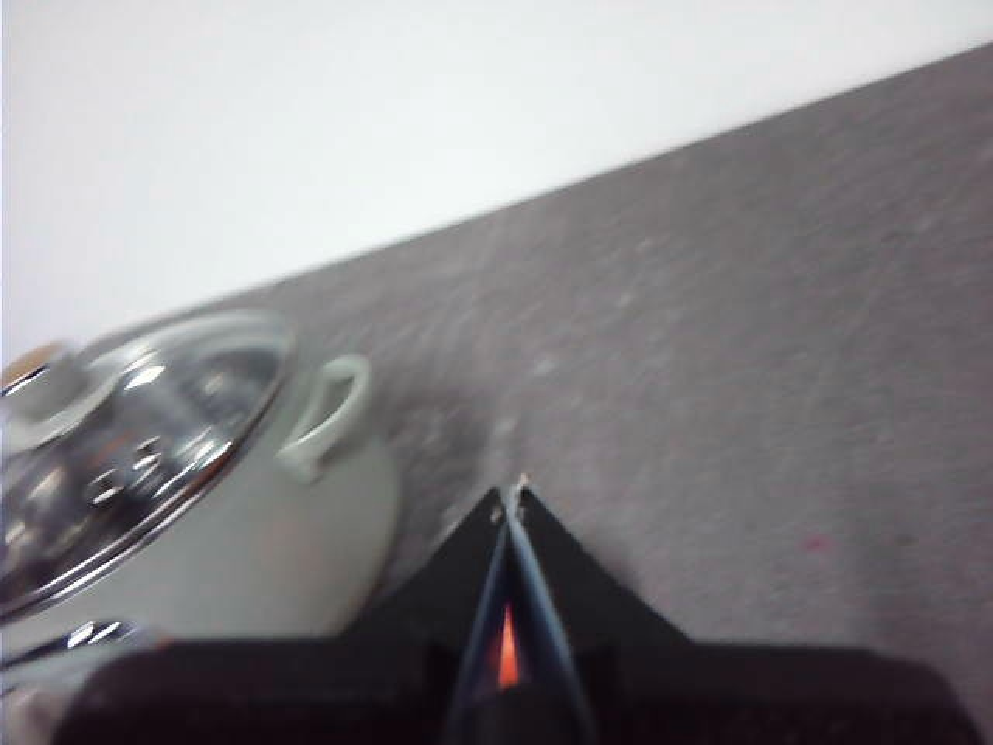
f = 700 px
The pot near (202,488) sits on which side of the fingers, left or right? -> left
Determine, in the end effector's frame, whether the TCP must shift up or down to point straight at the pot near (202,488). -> down
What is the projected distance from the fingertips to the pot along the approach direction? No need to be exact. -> 15 cm
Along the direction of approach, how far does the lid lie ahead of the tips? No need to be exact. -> 29 cm
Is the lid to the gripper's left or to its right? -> left
